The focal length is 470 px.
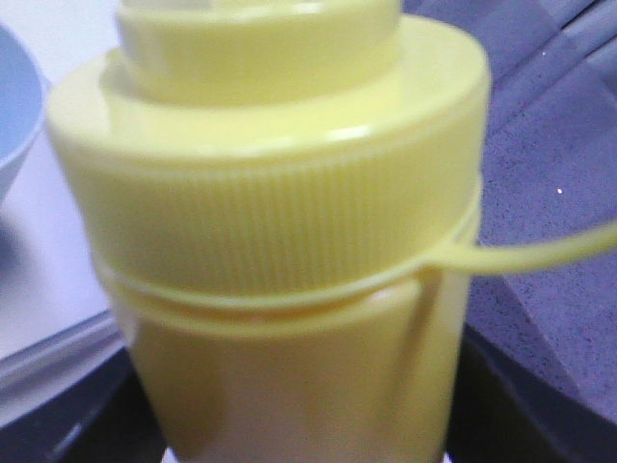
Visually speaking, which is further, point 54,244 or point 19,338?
point 54,244

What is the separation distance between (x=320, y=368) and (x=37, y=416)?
4.0cm

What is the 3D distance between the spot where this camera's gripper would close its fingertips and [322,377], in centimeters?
5.3

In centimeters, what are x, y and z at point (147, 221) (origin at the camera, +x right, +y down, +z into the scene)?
(-2.0, 0.0, 6.0)

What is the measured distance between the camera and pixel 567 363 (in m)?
0.283

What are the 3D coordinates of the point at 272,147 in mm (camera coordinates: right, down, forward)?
(-4, -9, 58)

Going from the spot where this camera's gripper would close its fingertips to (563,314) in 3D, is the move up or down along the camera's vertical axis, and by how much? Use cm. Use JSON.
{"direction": "down", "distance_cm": 2.9}

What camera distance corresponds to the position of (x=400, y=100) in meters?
0.073

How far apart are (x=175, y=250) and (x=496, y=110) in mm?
420

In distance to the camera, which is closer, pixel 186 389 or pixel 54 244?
pixel 186 389

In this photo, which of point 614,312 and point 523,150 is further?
point 523,150

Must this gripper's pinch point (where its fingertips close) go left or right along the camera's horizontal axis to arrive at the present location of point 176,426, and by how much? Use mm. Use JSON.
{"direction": "left", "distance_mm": 21}

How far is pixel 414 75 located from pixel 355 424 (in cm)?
5.9

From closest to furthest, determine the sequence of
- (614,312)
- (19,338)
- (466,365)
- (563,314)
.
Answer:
1. (466,365)
2. (19,338)
3. (563,314)
4. (614,312)

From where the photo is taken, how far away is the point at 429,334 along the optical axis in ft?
0.238

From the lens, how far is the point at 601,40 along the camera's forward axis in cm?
73.5

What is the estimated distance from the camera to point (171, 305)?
0.065 m

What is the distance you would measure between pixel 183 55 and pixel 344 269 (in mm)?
37

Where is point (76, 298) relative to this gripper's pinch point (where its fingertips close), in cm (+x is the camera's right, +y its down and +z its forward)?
(-9.9, 0.1, 8.5)

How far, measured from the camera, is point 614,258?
40.1 centimetres

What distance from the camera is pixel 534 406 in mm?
67

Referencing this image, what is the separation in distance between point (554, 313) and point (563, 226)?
102mm

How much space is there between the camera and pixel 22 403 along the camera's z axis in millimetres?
182

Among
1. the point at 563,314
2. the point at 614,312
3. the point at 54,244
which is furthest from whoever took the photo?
the point at 614,312

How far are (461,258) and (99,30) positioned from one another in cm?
34.9

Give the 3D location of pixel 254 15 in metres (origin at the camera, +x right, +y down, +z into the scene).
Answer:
(-0.007, -0.027, 0.064)

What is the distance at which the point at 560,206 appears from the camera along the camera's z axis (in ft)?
1.286
